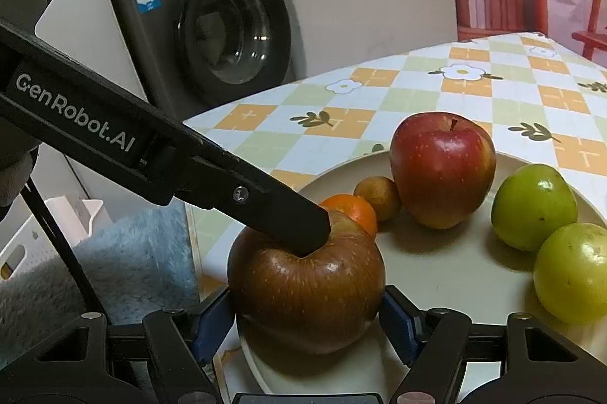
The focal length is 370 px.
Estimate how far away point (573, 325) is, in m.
0.135
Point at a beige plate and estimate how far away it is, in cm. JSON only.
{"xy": [461, 267], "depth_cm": 18.5}
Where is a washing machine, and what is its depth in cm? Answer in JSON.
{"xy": [231, 3], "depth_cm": 103.8}
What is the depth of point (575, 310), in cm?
12.4
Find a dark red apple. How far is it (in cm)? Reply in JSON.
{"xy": [442, 155], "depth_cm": 17.4}
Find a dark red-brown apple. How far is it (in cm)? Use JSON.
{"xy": [314, 303], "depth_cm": 11.5}
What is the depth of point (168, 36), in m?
0.806
